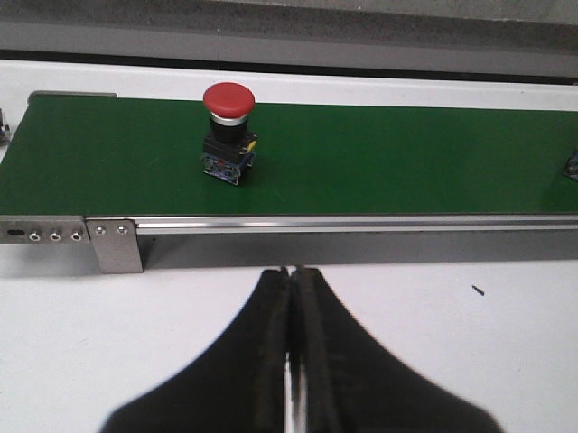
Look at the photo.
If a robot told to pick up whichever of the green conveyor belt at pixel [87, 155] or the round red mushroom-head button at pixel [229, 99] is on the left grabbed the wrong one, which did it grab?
the round red mushroom-head button
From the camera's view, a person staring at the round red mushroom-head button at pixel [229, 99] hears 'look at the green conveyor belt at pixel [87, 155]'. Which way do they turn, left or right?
left
